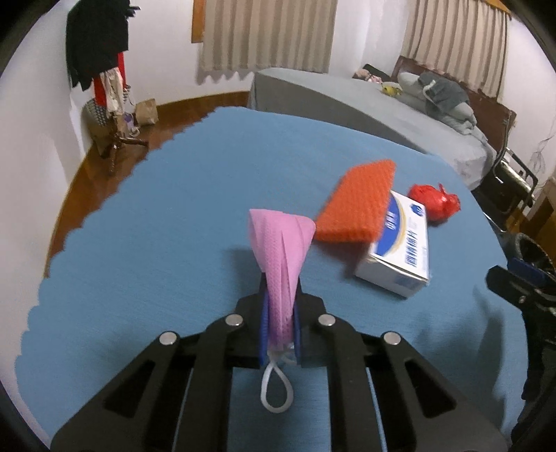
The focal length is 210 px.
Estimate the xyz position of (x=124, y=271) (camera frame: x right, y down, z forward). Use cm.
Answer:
(-13.6, 3.8, 14.7)

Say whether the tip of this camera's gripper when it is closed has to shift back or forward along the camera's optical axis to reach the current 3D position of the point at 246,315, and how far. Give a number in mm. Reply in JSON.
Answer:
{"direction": "back", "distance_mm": 51}

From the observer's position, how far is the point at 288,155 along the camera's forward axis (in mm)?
294

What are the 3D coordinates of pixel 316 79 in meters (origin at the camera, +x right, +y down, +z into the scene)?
(0.262, -1.076, 1.259)

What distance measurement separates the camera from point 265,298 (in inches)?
3.56

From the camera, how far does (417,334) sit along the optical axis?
131 millimetres

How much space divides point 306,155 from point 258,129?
0.12 m

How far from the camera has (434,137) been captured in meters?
0.69

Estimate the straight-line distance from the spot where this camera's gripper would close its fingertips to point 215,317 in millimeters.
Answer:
53

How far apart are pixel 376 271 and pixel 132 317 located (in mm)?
190

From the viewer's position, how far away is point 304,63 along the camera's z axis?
6.610ft

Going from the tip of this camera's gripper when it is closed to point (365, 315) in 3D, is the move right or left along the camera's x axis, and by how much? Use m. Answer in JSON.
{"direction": "right", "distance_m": 0.065}

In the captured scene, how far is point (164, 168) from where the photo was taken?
0.844 feet

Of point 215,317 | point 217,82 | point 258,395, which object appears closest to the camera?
point 258,395

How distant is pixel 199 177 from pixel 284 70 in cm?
166.6

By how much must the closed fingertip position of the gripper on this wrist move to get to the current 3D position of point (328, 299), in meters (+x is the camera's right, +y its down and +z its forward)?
(0.037, 0.020, 0.021)

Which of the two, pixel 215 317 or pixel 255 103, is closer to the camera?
pixel 215 317

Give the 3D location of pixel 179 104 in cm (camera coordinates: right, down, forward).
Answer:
(-104.7, -127.7, 177.3)

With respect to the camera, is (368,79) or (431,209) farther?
(368,79)

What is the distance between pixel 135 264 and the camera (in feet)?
0.51

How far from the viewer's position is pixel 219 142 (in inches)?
12.38

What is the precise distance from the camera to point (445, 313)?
14.3cm

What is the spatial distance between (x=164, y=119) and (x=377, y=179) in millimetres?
2307

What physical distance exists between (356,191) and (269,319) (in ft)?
0.51

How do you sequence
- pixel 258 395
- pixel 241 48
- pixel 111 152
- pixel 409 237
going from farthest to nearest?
pixel 241 48, pixel 111 152, pixel 409 237, pixel 258 395

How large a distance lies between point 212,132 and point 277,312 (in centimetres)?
35.0

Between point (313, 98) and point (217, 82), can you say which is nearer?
point (313, 98)
